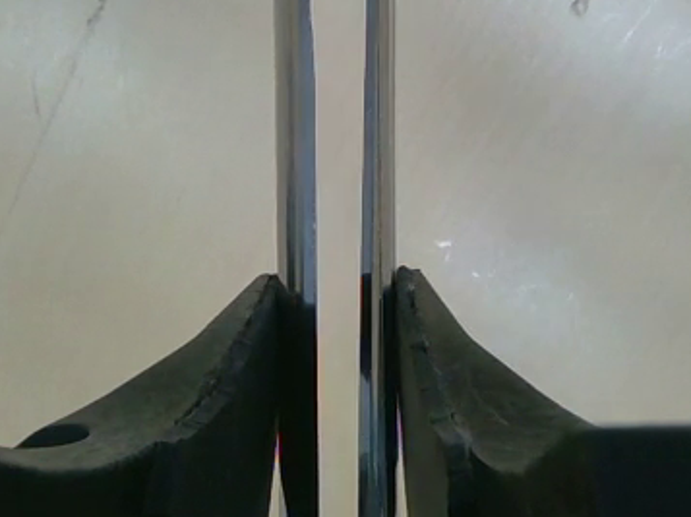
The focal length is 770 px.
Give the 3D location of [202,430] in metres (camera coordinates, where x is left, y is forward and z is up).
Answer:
(0.014, 0.078, -0.017)

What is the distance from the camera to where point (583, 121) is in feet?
0.856

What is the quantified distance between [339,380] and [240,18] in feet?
0.458

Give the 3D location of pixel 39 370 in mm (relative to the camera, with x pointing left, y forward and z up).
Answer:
(119, 306, -43)

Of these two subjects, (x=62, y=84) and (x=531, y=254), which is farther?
(x=531, y=254)

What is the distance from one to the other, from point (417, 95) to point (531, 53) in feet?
0.135

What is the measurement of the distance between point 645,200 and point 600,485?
259 mm

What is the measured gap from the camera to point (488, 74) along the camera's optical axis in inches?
10.05

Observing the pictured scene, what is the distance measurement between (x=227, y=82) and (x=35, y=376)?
0.465 ft

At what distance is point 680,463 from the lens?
0.111 feet

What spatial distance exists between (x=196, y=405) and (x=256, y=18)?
19.0 cm

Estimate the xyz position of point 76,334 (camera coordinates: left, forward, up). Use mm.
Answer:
(103, 299, -28)

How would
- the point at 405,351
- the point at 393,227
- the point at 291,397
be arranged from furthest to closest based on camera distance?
the point at 393,227, the point at 291,397, the point at 405,351

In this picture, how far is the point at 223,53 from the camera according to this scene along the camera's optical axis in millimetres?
255

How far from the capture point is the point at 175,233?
0.282 metres

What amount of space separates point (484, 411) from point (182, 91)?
0.206 metres

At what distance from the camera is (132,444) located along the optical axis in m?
0.072

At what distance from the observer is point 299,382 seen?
5.31 inches

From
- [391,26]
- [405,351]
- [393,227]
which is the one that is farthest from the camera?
[393,227]

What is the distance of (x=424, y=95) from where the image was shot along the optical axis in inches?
10.19

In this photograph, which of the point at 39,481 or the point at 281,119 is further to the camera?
the point at 281,119

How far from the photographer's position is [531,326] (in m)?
0.293
